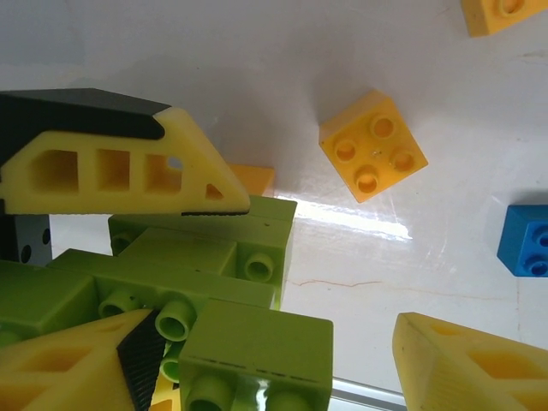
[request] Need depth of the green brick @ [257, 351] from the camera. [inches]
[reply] 2.9 inches
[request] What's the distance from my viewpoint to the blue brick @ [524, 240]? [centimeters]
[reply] 15.9 centimeters
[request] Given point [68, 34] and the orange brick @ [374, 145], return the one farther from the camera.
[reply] Point [68, 34]
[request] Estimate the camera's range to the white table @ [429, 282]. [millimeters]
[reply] 196 millimeters
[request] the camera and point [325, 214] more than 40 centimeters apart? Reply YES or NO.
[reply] NO
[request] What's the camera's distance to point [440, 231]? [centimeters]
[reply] 18.2 centimeters
